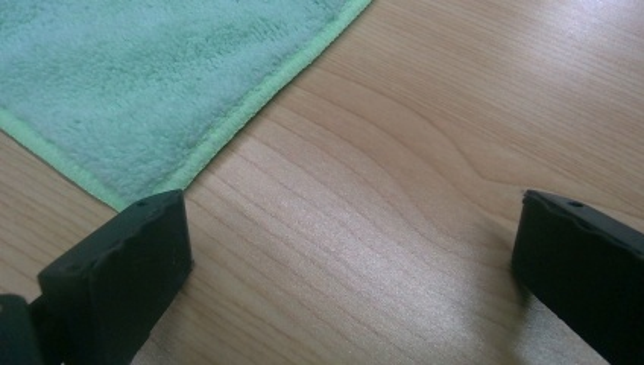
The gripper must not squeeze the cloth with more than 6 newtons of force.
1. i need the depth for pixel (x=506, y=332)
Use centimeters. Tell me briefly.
Looking through the camera, pixel (x=506, y=332) is about 8.8cm away.
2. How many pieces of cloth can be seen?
There is one piece of cloth in view.
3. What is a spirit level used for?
A spirit level is used to check whether a surface is perfectly horizontal or vertical.
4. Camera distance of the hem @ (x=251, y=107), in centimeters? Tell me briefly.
The hem @ (x=251, y=107) sits 12.0cm from the camera.
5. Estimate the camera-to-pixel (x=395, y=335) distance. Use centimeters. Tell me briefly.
The distance between the lens and pixel (x=395, y=335) is 8.8cm.
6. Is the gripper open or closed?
The gripper is open, with its two fingers well apart.
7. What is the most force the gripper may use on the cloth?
The gripper may use at most 6 newtons.
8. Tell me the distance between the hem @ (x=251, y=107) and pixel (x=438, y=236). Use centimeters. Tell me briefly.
distance from the hem @ (x=251, y=107) to pixel (x=438, y=236) is roughly 7.8cm
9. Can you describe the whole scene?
A soft green cloth with a lighter green edge lies on a surface with a wood-grain pattern, at the upper left. Two dark gripper fingers come in from the lower left and right sides. The surface between them is bare, and light reflects off it at the upper right.
